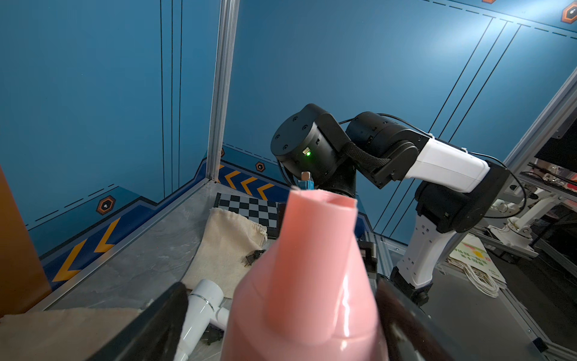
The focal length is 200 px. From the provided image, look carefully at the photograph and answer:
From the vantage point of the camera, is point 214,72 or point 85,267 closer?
point 85,267

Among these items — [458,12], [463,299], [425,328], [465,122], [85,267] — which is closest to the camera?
[425,328]

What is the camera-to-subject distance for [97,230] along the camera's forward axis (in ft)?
1.61

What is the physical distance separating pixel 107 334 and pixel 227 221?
1.054 ft

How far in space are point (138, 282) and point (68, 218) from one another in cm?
19.4

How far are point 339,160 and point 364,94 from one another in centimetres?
54.7

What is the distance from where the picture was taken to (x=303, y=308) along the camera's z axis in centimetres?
5.7

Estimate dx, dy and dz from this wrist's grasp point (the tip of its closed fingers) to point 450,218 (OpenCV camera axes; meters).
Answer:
(0.305, 0.019, 0.269)

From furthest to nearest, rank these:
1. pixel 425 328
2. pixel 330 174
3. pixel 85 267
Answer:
1. pixel 85 267
2. pixel 330 174
3. pixel 425 328

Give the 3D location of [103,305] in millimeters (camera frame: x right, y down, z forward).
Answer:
(-369, 248, 417)

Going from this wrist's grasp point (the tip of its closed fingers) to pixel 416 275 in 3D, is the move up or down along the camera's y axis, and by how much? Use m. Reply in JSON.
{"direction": "down", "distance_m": 0.163}

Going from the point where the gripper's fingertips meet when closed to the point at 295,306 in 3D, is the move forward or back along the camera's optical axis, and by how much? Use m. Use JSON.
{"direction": "back", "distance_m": 0.037}

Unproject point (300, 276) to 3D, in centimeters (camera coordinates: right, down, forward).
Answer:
(0.5, 2.6, 5.7)

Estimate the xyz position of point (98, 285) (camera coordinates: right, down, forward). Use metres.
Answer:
(-0.406, 0.223, 0.446)

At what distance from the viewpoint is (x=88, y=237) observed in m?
0.47

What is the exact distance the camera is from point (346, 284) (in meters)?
0.07

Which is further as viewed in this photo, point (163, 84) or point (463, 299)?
point (463, 299)

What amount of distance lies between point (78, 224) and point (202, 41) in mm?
561

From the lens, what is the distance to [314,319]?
0.06m

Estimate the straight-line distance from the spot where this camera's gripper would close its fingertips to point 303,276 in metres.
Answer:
0.05

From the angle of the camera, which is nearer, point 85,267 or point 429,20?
point 85,267

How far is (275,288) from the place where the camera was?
63 mm

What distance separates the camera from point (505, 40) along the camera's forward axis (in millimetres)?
546

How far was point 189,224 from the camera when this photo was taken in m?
0.66

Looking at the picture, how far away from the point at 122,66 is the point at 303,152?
46.4cm

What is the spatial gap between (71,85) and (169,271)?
0.42m

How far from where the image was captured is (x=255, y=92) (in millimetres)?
775
